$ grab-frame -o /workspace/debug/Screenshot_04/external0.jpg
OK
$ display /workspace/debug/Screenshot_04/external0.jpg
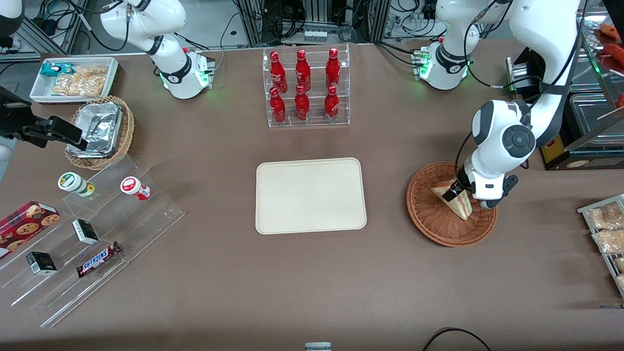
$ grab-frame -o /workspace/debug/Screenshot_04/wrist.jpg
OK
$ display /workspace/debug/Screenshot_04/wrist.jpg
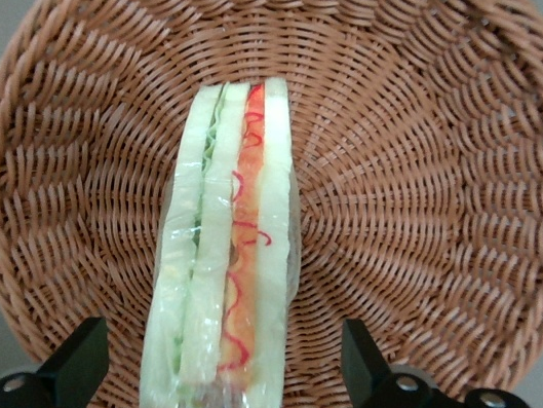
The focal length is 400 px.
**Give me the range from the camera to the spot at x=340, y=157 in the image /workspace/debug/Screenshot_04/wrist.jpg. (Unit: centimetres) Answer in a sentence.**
The camera sees the spot at x=340, y=157 in the image /workspace/debug/Screenshot_04/wrist.jpg at a depth of 22.3 centimeters.

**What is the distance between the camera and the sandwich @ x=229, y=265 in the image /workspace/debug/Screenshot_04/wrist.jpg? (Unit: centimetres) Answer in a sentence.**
The picture puts the sandwich @ x=229, y=265 in the image /workspace/debug/Screenshot_04/wrist.jpg at a depth of 14.7 centimeters.

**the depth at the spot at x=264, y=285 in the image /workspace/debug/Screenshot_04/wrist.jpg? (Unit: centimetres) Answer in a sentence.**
The picture puts the spot at x=264, y=285 in the image /workspace/debug/Screenshot_04/wrist.jpg at a depth of 14.6 centimeters.

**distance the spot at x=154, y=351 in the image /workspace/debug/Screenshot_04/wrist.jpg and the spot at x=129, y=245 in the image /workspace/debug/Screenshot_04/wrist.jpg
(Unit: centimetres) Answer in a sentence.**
A string stretched from the spot at x=154, y=351 in the image /workspace/debug/Screenshot_04/wrist.jpg to the spot at x=129, y=245 in the image /workspace/debug/Screenshot_04/wrist.jpg would measure 11.4 centimeters.

